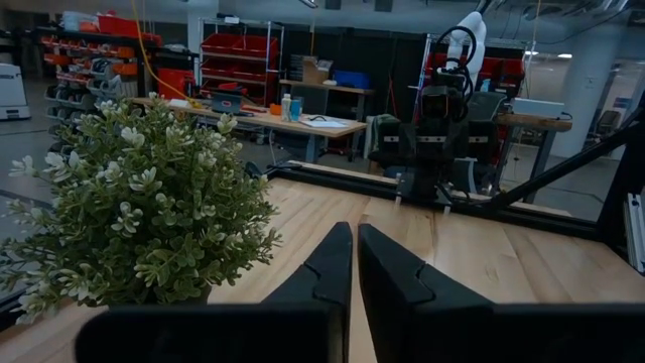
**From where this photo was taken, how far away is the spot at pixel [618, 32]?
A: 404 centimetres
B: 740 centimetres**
A

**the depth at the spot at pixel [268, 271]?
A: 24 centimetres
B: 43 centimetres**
B

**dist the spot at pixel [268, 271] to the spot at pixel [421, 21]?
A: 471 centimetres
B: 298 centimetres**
A

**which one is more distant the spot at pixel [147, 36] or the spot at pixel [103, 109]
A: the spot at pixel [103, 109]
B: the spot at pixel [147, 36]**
B

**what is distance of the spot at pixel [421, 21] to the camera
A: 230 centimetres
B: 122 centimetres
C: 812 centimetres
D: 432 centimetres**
D

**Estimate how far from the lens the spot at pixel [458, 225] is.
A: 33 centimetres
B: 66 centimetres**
B

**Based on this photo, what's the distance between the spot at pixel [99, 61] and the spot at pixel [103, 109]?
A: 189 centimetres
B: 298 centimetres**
B

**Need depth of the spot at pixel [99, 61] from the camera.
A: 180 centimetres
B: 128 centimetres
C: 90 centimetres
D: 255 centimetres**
D

